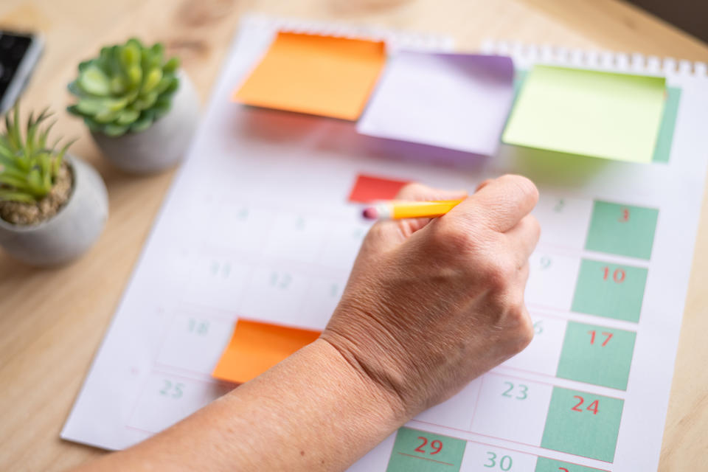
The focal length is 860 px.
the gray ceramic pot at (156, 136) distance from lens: 0.440 m
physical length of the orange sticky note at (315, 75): 0.083 m
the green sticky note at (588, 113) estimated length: 0.072 m
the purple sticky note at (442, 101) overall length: 0.076 m
